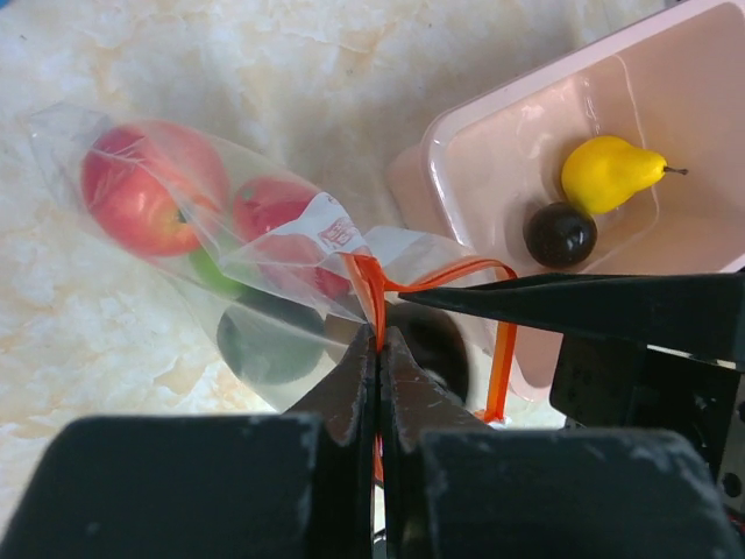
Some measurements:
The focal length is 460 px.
Would a 10 centimetres slot accommodate the dark fruit at (560, 233) widthwise? Reply YES or NO. YES
Tell me which of the dark fruit at (560, 233) and the pink tub at (512, 93) sits nearer to the lens. Pretty sure it's the pink tub.
At what distance from the camera does the yellow pear at (611, 172) appear? Round it. 42 centimetres from the camera.
